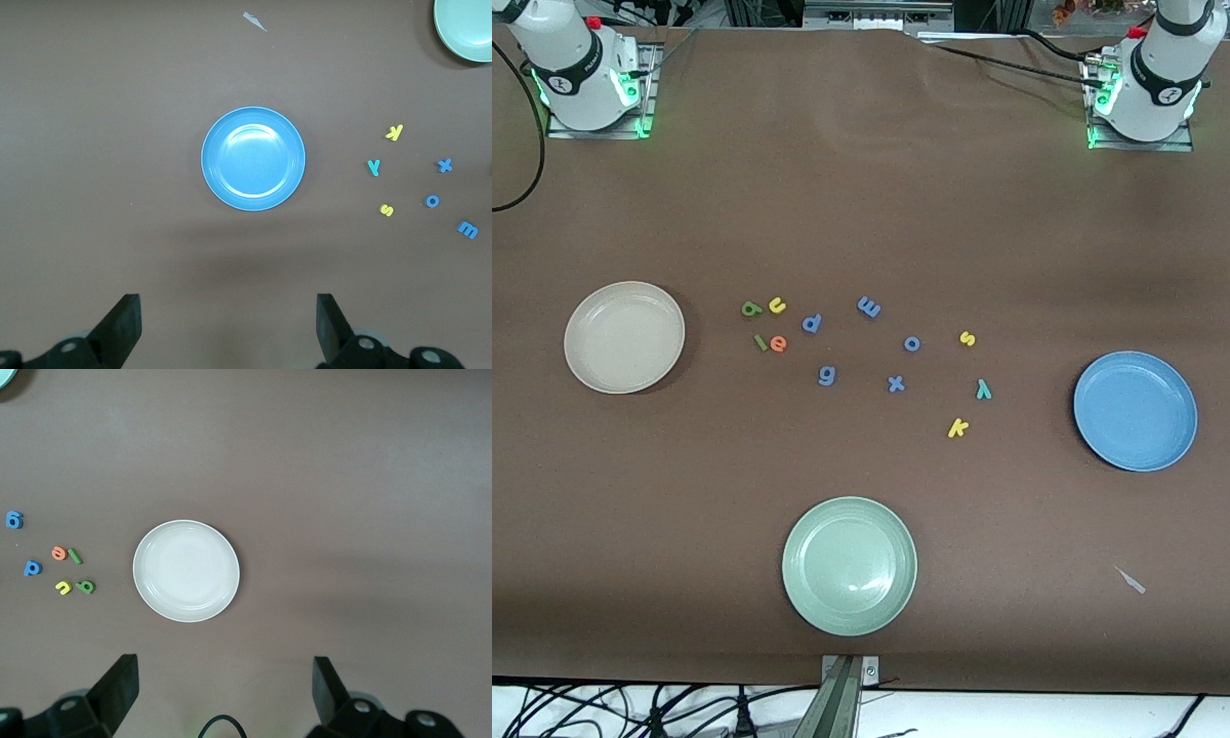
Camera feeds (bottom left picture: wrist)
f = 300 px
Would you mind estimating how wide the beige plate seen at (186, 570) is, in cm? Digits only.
20

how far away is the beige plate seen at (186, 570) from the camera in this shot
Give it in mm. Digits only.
575

